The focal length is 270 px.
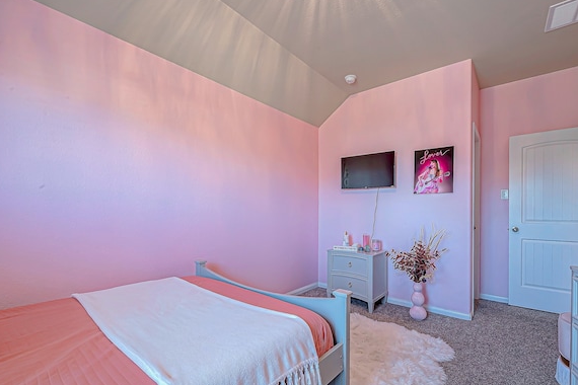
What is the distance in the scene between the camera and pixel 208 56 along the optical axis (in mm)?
2320

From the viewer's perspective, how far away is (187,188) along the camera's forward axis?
2.36 metres

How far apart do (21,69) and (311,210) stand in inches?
118

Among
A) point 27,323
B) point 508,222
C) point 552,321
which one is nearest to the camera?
point 27,323

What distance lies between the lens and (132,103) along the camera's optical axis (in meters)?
2.02

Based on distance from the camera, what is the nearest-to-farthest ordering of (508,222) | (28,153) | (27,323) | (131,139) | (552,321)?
(27,323) → (28,153) → (131,139) → (552,321) → (508,222)

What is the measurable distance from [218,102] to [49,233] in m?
1.63

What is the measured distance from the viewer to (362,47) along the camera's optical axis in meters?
2.49

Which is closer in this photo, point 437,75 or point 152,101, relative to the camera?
point 152,101

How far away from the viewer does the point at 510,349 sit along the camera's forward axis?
2.11 m

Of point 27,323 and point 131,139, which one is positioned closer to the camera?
point 27,323

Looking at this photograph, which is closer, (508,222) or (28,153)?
(28,153)

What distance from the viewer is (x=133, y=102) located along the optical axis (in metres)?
2.03

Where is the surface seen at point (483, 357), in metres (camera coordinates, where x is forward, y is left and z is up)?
(2.01, -1.45, -1.23)

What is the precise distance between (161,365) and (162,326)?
0.34 metres

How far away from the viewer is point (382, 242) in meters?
3.24

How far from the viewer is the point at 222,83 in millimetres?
2593

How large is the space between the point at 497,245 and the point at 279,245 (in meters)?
2.65

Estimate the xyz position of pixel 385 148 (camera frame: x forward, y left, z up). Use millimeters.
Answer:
(3250, -1187, 544)

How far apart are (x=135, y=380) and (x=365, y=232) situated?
9.55ft

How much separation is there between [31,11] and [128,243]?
1.53 m

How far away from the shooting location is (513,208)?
3.06 metres

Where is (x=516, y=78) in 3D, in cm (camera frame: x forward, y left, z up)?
(301, -263, 132)
